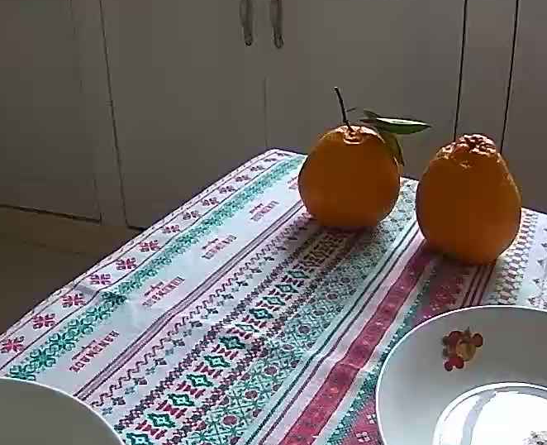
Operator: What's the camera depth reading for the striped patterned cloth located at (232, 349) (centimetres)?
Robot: about 35cm
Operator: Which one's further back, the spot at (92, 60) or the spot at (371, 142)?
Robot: the spot at (92, 60)
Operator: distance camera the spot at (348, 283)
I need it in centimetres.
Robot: about 42cm
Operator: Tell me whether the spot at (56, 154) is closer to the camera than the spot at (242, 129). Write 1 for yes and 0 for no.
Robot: 0
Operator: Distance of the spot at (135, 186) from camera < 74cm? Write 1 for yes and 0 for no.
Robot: 0
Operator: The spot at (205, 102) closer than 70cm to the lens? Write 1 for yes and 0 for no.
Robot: 0
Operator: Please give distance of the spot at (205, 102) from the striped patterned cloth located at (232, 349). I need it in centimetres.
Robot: about 98cm
